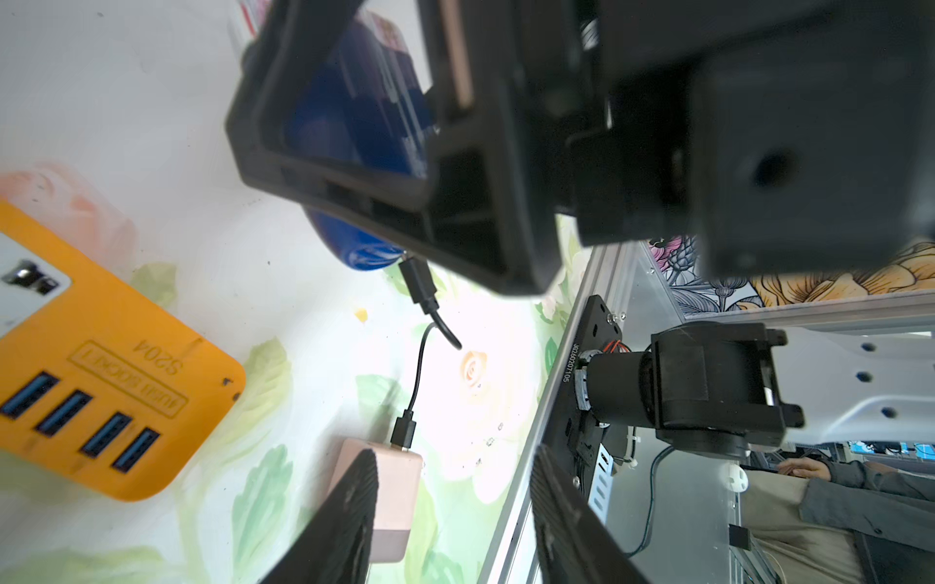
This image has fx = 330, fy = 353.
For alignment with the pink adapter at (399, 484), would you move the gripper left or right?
Left.
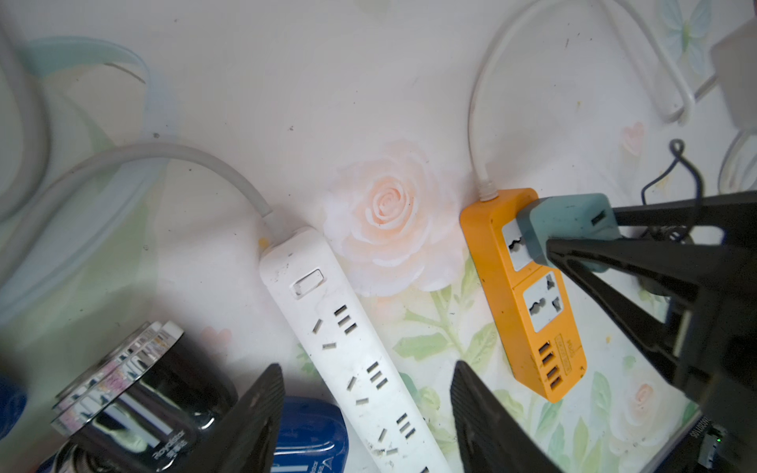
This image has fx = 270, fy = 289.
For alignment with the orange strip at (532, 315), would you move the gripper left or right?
Right.
